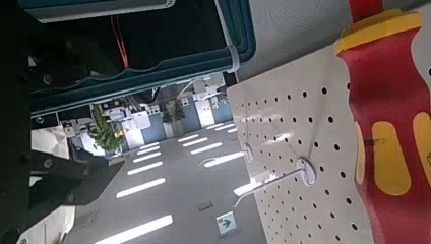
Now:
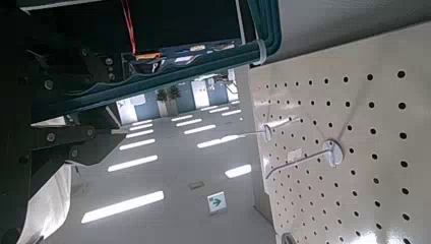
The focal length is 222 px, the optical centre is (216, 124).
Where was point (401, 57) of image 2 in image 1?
[346, 69]
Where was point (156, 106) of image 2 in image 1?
[162, 128]
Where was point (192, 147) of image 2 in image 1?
[200, 167]
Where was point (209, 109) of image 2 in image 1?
[215, 127]
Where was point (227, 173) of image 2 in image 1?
[235, 191]
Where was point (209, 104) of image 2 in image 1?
[215, 122]
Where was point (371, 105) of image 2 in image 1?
[330, 120]
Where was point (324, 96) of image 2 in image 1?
[290, 112]
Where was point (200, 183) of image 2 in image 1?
[209, 204]
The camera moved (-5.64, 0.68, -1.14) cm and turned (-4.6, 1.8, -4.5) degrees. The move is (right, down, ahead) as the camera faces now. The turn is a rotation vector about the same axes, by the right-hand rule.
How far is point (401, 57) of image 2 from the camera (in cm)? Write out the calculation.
Same point in image 1: (346, 69)
Lens distortion: small
Without the rotation = (346, 69) rotated by (4.6, -1.8, 4.5) degrees = (344, 61)
Parallax in x = 344 − 401 = -57 px
Pixels from centre = 344 − 216 = 128 px
Depth = (focal length × move right − pixels from centre × move ahead) / parallax = (222 × (-5.64) − 128 × (-1.14)) / (-57) = (-1252.08 − (-145.92)) / (-57) = -1106.16 / (-57) = 19.4 cm
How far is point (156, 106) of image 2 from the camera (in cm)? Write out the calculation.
Same point in image 1: (162, 128)
Lens distortion: small
Without the rotation = (162, 128) rotated by (4.6, -1.8, 4.5) degrees = (155, 106)
Parallax in x = 155 − 156 = -1 px, too small to triangulate
Estimated depth ≈ 664.4 cm
